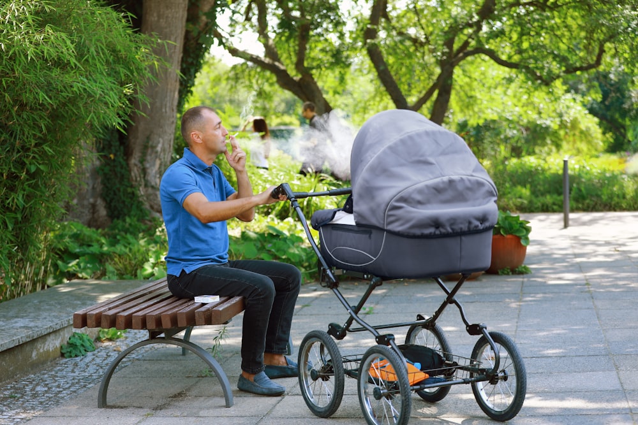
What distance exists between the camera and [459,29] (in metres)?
14.1

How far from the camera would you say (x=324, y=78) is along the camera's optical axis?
20.9 m

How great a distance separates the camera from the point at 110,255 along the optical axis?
835 cm

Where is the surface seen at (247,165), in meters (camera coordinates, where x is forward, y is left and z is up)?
(12.84, 1.18, 0.78)

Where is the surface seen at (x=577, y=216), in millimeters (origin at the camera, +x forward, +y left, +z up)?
(14789, -4946, -73)

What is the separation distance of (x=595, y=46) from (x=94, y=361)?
11.9 m

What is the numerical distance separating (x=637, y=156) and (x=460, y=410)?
81.8 feet

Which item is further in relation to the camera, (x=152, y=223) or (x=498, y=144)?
(x=498, y=144)

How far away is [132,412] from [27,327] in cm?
134

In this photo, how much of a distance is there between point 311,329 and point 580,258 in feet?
15.1

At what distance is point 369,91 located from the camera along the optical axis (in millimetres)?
31094

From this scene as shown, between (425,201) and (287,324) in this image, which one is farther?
(287,324)

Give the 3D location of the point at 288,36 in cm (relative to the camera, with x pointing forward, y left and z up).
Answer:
(1540, 62, 351)

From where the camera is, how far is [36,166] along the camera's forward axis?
233 inches

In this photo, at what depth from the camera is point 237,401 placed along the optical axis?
4.39 metres

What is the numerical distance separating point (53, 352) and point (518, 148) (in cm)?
2626

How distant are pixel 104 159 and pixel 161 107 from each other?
98cm

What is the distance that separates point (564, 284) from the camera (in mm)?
7648

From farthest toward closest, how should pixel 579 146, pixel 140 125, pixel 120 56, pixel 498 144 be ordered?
1. pixel 579 146
2. pixel 498 144
3. pixel 140 125
4. pixel 120 56

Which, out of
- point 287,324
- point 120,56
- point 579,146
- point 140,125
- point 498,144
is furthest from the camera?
point 579,146

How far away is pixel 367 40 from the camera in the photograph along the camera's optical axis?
48.4 feet

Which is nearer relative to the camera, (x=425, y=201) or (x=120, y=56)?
(x=425, y=201)

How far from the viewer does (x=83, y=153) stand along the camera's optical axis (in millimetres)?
6914
